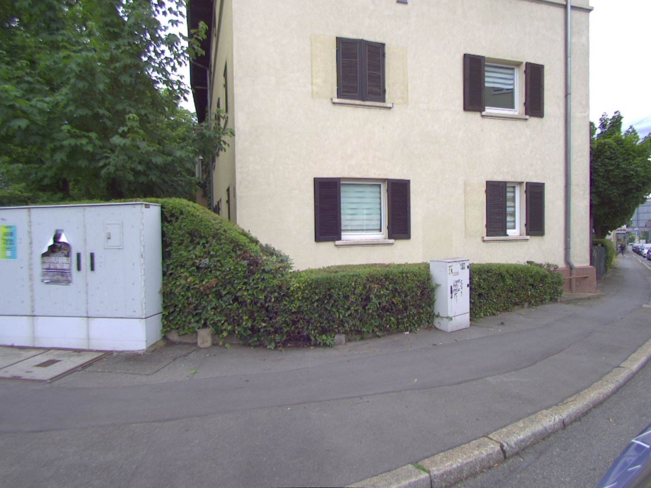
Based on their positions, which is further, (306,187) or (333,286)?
(306,187)

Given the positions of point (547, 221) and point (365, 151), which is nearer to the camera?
point (365, 151)

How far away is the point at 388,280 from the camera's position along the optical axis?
5368mm

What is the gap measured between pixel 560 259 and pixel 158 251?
32.3 ft

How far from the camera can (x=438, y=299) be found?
20.2ft

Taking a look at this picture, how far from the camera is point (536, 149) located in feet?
33.5

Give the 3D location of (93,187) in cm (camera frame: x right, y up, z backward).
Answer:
(-357, 83, -618)

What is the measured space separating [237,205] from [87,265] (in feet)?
11.2

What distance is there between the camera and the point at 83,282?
483 centimetres

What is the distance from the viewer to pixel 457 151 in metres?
9.55

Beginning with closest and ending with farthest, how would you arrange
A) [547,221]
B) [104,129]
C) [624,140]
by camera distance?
[104,129] → [547,221] → [624,140]

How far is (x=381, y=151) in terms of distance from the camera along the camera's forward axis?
8.93 m

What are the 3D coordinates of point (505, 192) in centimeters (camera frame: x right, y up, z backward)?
(440, 123, -993)

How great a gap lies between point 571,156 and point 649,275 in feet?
36.9

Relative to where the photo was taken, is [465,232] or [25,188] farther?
[25,188]

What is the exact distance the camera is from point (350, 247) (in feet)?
28.7

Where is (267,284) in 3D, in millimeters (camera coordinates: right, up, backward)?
(-685, -461, -4795)

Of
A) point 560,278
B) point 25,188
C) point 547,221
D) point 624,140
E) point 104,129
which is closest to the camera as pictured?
point 104,129

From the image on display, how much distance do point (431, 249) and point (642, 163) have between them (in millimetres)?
9225

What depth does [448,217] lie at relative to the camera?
9.54 m

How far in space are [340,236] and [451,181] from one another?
3.06 meters

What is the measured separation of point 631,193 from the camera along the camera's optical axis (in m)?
13.9

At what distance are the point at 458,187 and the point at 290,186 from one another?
4.10m
